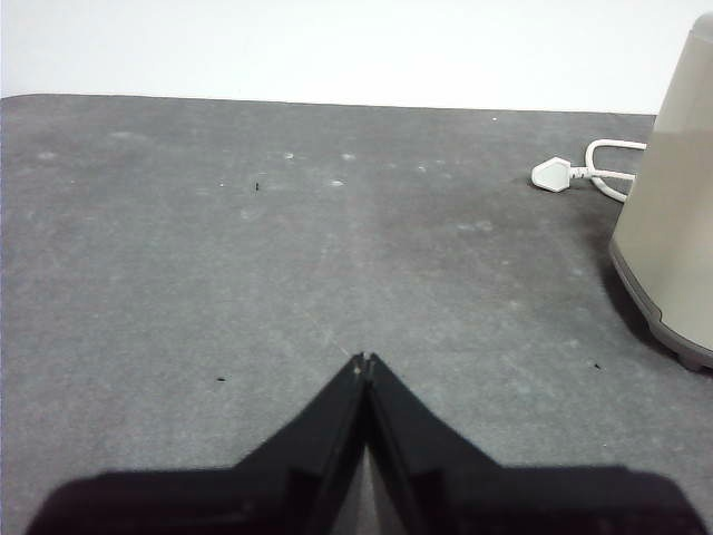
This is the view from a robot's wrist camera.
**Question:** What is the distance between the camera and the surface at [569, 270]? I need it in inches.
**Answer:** 15.1in

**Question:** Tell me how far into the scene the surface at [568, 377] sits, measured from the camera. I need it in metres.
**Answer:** 0.291m

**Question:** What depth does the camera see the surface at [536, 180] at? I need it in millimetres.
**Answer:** 509mm

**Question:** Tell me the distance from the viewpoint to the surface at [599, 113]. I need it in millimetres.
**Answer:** 735mm

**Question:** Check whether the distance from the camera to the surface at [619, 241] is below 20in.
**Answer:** Yes

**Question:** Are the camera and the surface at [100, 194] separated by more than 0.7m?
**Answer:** No

